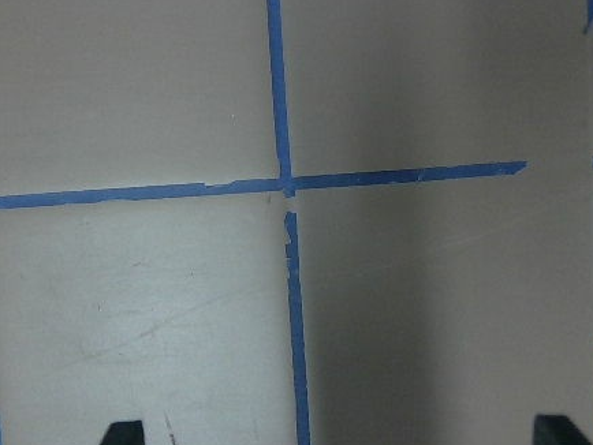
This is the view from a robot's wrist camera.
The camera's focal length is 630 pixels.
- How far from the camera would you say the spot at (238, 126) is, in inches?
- 19.1 in
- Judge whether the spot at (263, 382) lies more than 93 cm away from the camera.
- No
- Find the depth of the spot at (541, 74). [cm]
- 48.7 cm
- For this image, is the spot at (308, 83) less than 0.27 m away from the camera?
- No
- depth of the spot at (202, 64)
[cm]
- 48.0 cm
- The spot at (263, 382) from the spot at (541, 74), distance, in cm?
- 32.2 cm
